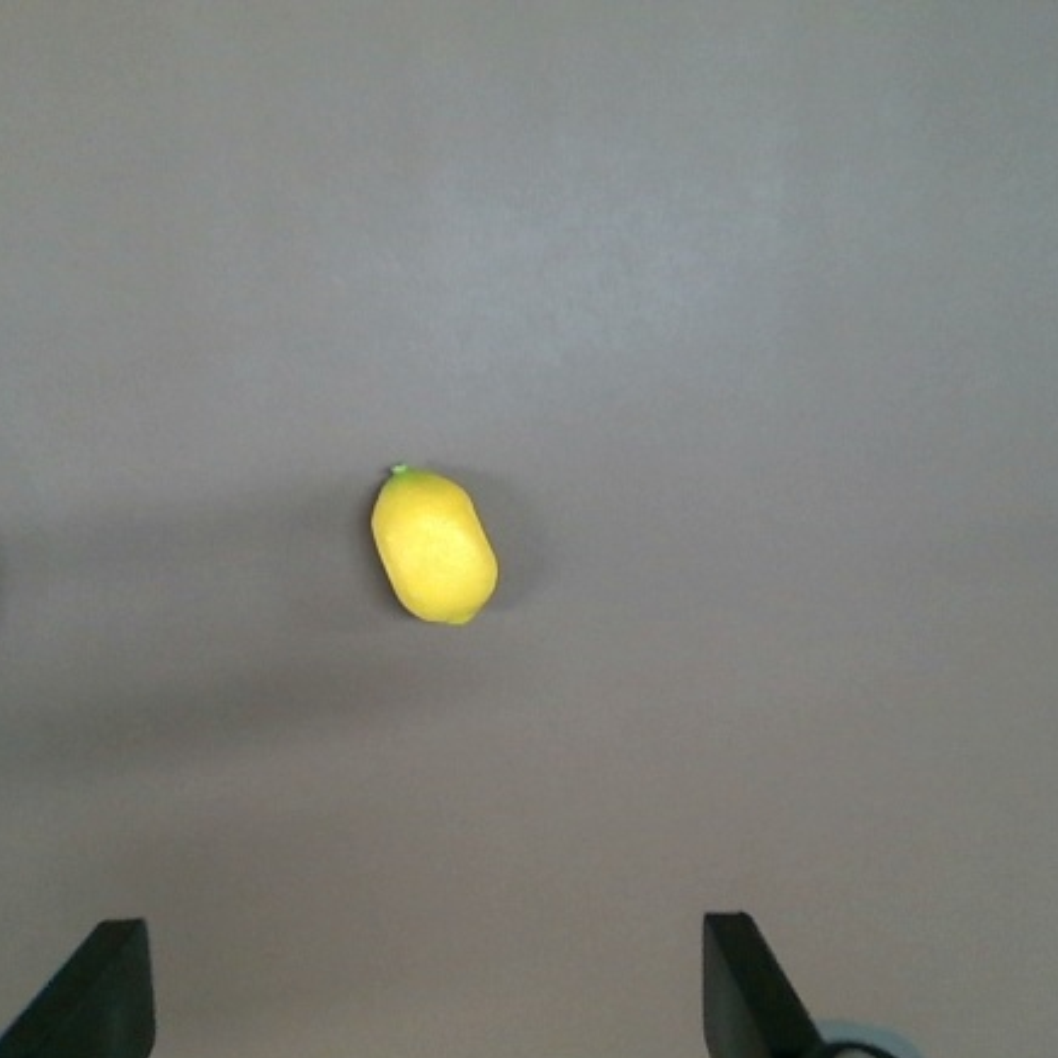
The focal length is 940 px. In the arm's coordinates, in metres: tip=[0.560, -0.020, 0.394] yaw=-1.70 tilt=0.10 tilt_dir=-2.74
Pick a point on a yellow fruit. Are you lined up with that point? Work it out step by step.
Yellow fruit: at (433, 547)
Where the gripper would land: (431, 574)
Error right in the picture ~ 0.000 m
Error up in the picture ~ 0.014 m
Picture right, in the arm's axes = (cos(yaw), sin(yaw)) = (cos(-1.70), sin(-1.70)) = (-0.129, -0.992)
Picture up, in the arm's axes = (-sin(yaw), cos(yaw)) = (0.992, -0.129)
Move = error right * picture right + error up * picture up = 0.000 * (-0.129, -0.992) + 0.014 * (0.992, -0.129) = (0.014, -0.002) m
New position = tip + move = (0.560, -0.020) + (0.014, -0.002) = (0.574, -0.022) m
Length of the move = sqrt(0.014**2 + (-0.002)**2) = 0.014 m
Lined up (within 0.02 m)? 0.014 < 0.02, so yes
